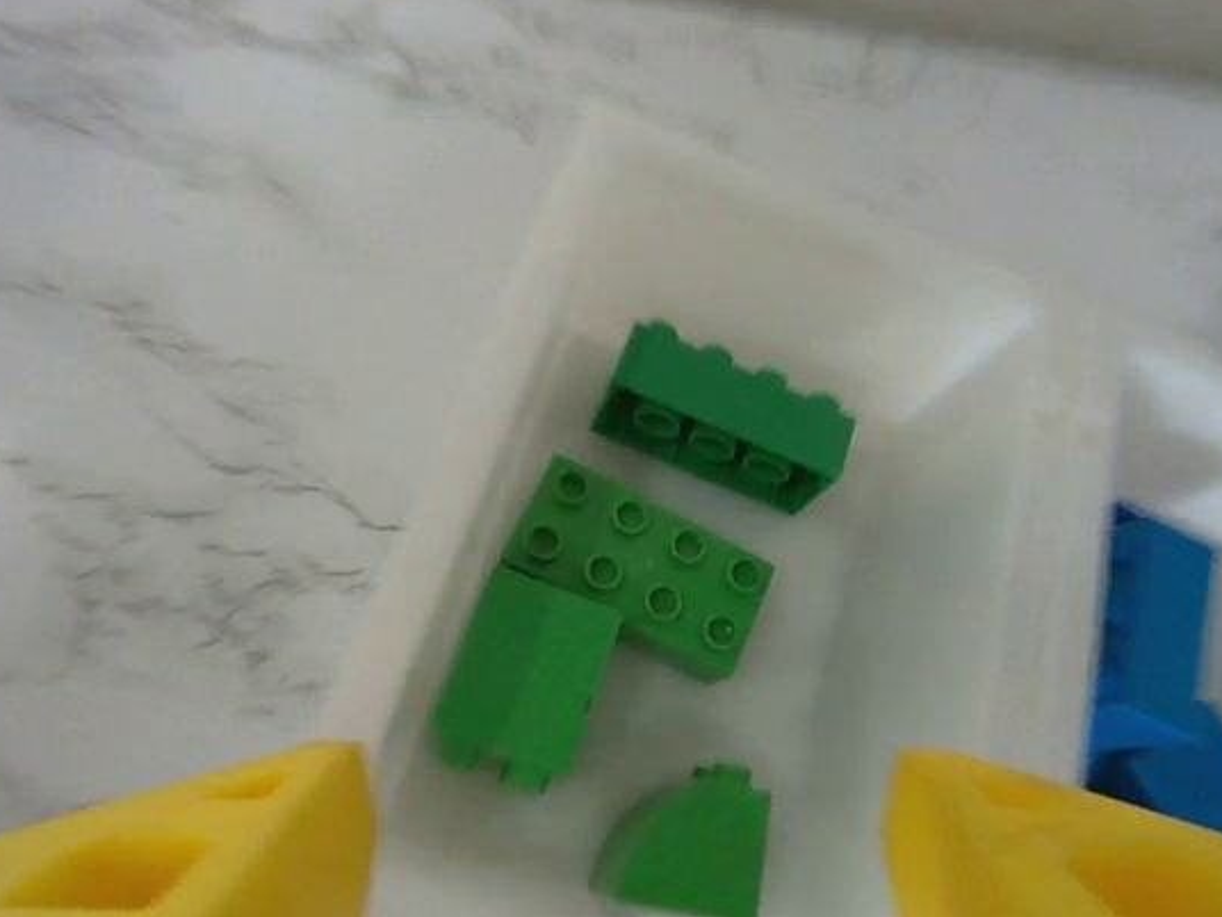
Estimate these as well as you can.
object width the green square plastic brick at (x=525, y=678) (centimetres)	3.1
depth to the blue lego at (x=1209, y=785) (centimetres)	22.0
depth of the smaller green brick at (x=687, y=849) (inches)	7.7
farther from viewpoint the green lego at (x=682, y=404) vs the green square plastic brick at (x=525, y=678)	green lego
